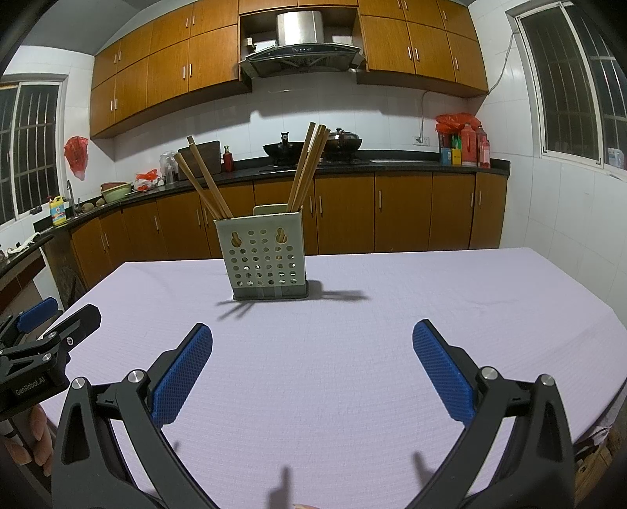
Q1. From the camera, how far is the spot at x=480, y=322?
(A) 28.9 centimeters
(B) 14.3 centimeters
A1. A

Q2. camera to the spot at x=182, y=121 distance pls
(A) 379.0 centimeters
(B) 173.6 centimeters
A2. B

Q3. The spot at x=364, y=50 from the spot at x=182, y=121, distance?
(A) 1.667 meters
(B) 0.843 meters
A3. A

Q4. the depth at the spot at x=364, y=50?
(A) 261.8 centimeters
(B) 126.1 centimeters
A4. B

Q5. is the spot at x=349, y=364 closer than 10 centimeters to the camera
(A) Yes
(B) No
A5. B

